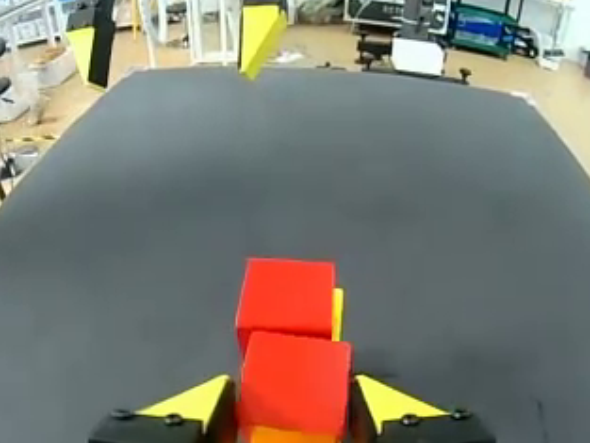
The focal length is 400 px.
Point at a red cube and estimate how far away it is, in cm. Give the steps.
Position in the image: (287, 293)
Endpoints: (240, 306), (332, 306)
Apparent span = 332 - 240 = 92 px
True span ~ 2.9 cm
Distance from the camera = focal length * true span / apparent span = 400 * 2.9 / 92 = 12.6 cm
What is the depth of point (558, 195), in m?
0.375
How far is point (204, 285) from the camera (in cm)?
27.9
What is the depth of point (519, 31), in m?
3.298
